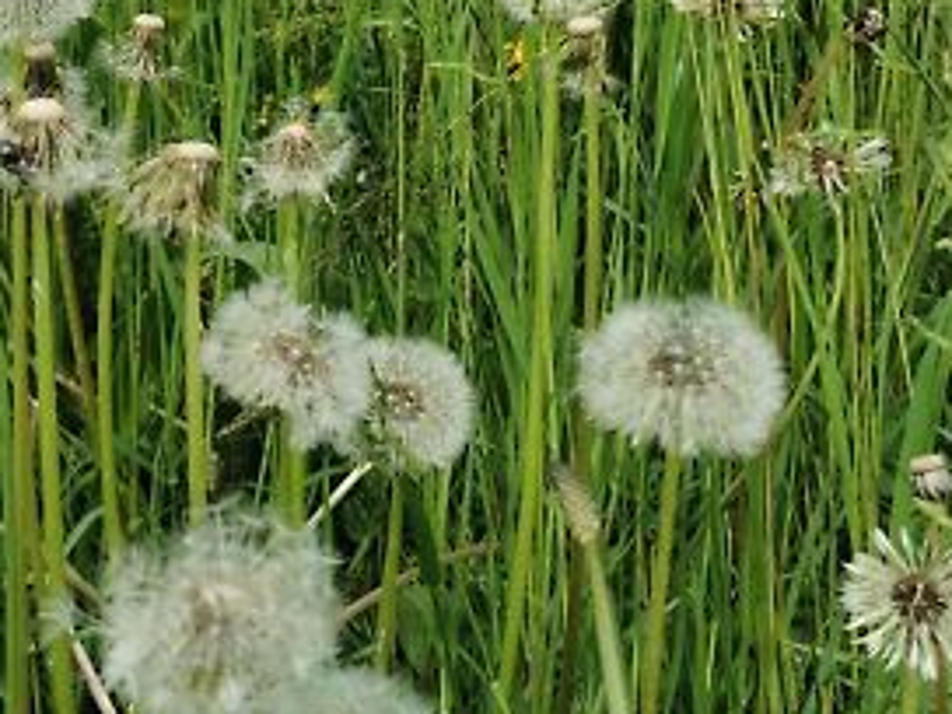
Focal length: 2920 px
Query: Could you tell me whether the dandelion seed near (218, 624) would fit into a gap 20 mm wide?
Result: no
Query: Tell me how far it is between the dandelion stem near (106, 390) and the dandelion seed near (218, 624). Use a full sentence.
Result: Between the dandelion stem near (106, 390) and the dandelion seed near (218, 624), the distance is 201 mm.
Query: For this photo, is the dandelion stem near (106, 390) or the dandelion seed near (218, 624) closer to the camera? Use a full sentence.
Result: Between the dandelion stem near (106, 390) and the dandelion seed near (218, 624), the lens is nearest to the dandelion seed.
